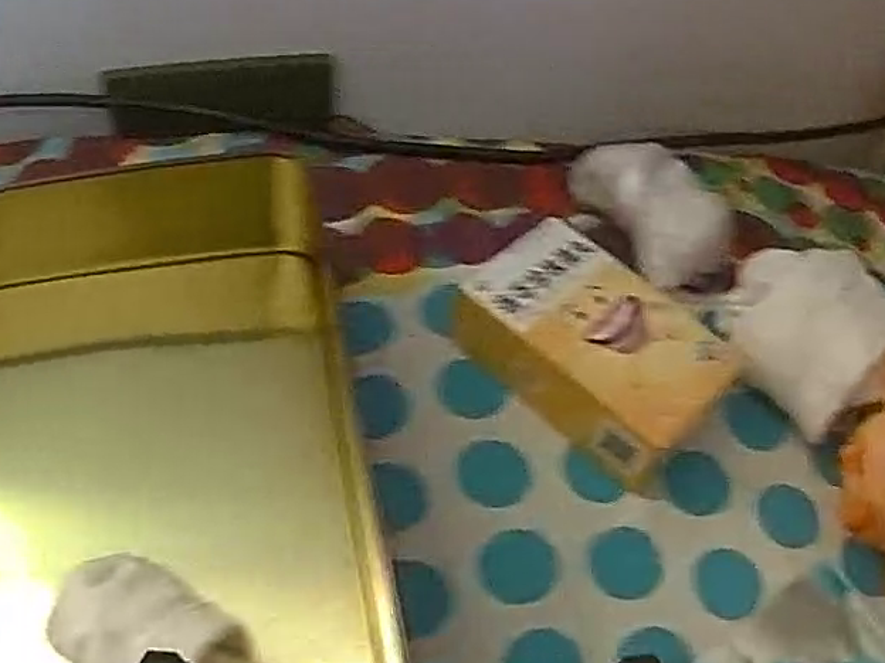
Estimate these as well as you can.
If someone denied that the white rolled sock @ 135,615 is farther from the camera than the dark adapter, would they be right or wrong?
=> Right.
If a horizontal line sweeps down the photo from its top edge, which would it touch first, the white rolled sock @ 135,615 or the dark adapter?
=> The dark adapter.
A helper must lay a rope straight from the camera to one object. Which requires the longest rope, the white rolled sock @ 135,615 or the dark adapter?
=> The dark adapter.
